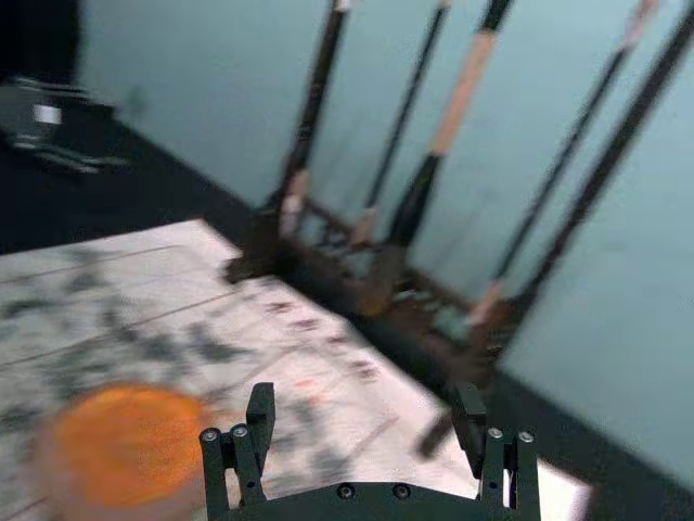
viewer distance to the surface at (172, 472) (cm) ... 23.7
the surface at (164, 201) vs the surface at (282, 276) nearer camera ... surface at (282, 276)
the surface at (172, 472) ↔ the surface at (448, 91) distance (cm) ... 40.1
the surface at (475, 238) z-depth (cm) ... 44.4
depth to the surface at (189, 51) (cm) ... 64.2
